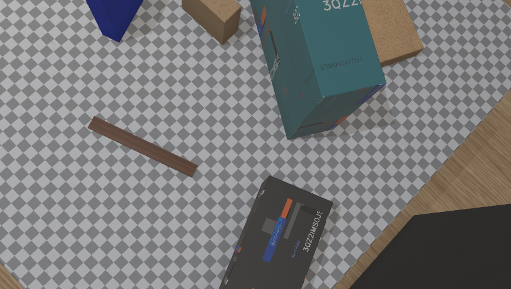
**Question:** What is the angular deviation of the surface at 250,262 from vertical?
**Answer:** 90°

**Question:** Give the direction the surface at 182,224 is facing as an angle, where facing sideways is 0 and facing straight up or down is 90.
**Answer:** 90°

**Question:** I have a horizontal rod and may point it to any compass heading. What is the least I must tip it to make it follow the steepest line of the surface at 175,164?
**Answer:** 0°

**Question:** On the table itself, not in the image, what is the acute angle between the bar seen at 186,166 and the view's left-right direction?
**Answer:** 25°

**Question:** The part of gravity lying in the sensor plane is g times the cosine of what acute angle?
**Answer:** 77°

